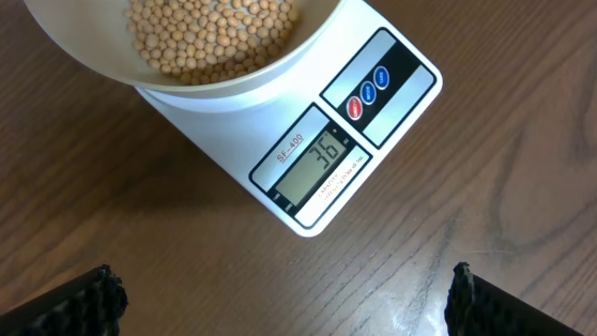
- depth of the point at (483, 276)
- That's 0.251 metres.
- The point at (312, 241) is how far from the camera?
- The depth is 0.249 metres.
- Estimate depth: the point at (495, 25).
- Approximately 0.272 metres.
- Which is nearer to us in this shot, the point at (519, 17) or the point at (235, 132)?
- the point at (235, 132)
